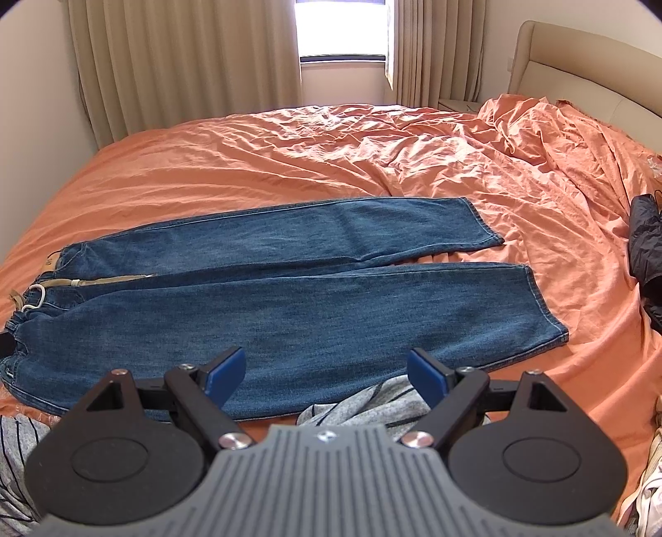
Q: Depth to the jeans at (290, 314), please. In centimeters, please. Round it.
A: 42
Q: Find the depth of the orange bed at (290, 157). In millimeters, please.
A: 794
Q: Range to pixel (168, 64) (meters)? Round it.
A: 1.35
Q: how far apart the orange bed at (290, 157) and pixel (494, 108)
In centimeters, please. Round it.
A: 97
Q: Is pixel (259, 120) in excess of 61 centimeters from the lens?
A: Yes
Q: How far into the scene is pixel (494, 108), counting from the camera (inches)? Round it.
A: 42
